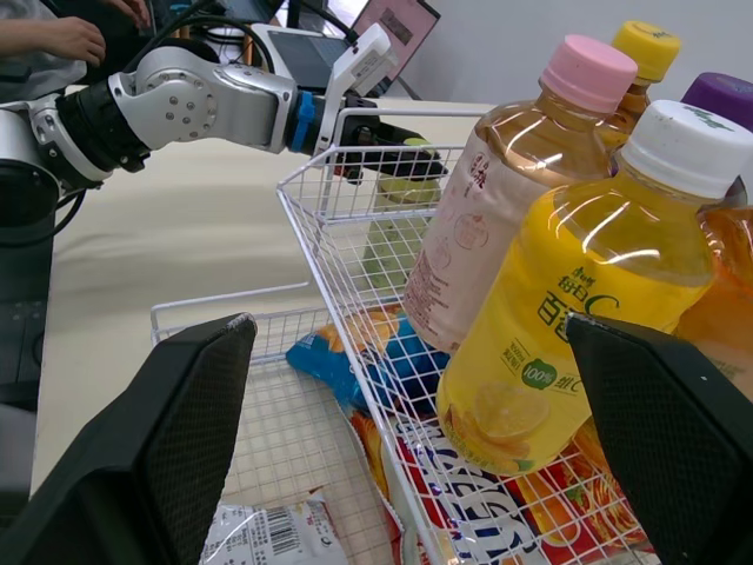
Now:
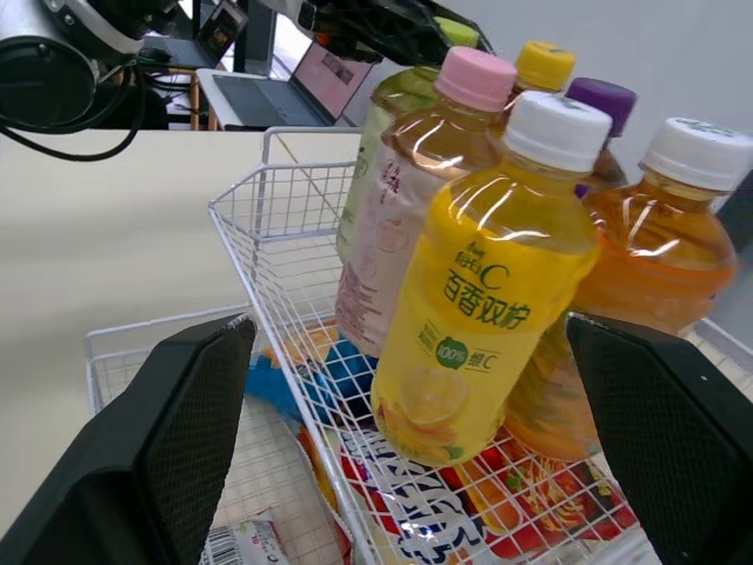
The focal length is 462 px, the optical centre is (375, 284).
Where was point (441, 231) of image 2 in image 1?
[541, 247]
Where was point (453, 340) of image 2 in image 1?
[543, 363]
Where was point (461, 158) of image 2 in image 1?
[558, 158]
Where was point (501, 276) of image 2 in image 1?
[610, 307]
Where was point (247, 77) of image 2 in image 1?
[302, 33]
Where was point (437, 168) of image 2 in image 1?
[530, 169]
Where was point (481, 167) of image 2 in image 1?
[583, 173]
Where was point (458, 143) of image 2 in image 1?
[558, 142]
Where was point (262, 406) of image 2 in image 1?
[315, 384]
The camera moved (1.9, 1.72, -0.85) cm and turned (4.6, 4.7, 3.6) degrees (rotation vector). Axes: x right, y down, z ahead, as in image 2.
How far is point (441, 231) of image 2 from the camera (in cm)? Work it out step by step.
Same point in image 1: (541, 247)
Lens distortion: small
With the camera's turn undone = (541, 247) rotated by (-4.6, -4.7, -3.6) degrees = (497, 276)
Parallax in x = 497 − 441 = 56 px
Pixels from centre = 497 − 375 = 122 px
Depth = (focal length × move right − pixels from centre × move ahead) ÷ parallax = (462 × 1.9 − 122 × (-0.85)) ÷ 56 = (877.8 − (-103.7)) ÷ 56 = 981.5 ÷ 56 = 17.5 cm
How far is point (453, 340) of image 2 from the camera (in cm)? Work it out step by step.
Same point in image 1: (543, 363)
Lens distortion: small
With the camera's turn undone = (543, 363) rotated by (-4.6, -4.7, -3.6) degrees = (509, 390)
Parallax in x = 509 − 453 = 56 px
Pixels from centre = 509 − 375 = 134 px
Depth = (focal length × move right − pixels from centre × move ahead) ÷ parallax = (462 × 1.9 − 134 × (-0.85)) ÷ 56 = (877.8 − (-113.9)) ÷ 56 = 991.7 ÷ 56 = 17.7 cm
